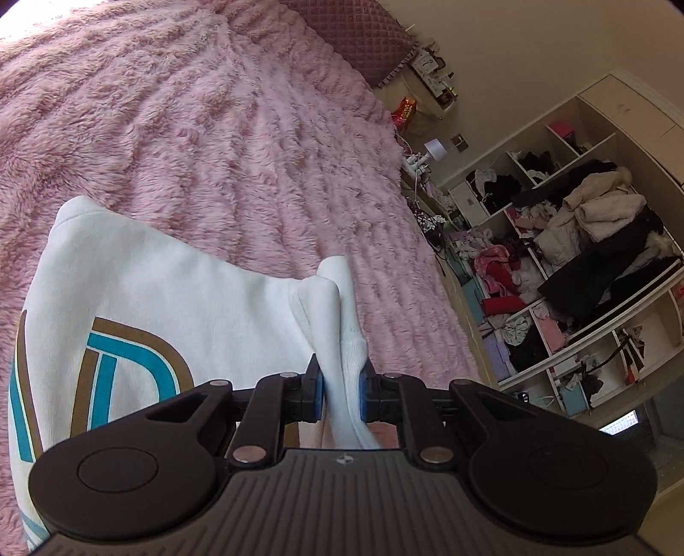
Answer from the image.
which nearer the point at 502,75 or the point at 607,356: the point at 607,356
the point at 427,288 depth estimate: 67.8cm
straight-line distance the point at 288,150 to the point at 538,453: 54.3cm
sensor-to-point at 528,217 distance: 198.5cm
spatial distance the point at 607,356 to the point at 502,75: 200.3cm
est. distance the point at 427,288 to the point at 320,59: 102.2cm
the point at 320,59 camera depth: 104.7cm
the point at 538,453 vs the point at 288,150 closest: the point at 538,453
